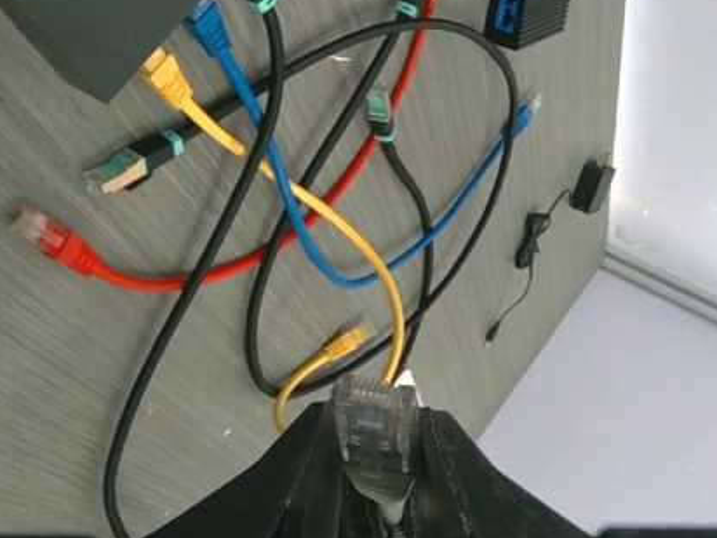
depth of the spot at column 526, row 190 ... 70.3 cm
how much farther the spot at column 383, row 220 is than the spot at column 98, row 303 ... 17.4 cm
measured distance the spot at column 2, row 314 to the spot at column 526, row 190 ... 50.3 cm
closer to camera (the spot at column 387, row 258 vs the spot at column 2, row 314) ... the spot at column 2, row 314
